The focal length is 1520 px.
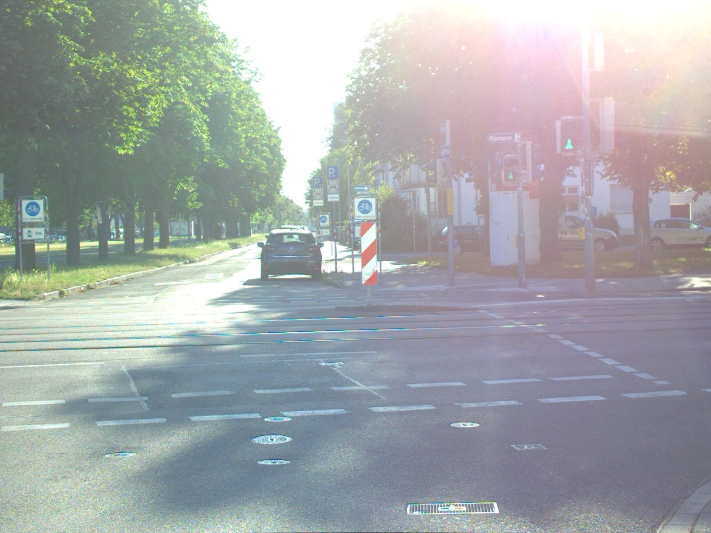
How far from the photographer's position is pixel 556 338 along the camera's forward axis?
1779cm

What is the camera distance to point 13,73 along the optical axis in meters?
35.6

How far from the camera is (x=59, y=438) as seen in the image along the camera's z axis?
1089 centimetres

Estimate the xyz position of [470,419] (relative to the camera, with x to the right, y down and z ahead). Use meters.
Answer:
(0.88, 1.15, 11.55)

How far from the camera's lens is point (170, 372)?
49.3 ft

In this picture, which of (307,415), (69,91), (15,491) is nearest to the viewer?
(15,491)

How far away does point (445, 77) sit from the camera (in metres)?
45.3

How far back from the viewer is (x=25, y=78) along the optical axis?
36703 mm

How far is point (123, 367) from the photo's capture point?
15667mm

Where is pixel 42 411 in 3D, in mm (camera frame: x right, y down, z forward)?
(-2551, 1172, 12421)

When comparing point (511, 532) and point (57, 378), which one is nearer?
point (511, 532)

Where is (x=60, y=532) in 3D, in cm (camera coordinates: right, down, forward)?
(-150, 134, 774)

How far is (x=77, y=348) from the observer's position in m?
17.7

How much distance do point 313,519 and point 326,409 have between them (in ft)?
13.9

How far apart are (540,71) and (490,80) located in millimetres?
1249

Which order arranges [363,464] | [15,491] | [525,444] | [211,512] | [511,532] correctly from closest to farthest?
[511,532] < [211,512] < [15,491] < [363,464] < [525,444]

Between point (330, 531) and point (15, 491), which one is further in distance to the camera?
point (15, 491)

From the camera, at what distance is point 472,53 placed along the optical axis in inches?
1690

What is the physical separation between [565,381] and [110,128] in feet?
131

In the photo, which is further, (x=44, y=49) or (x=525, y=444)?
(x=44, y=49)

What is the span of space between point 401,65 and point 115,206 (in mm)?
20535

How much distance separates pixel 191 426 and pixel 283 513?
3339 mm

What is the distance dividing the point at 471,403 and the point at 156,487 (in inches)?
155
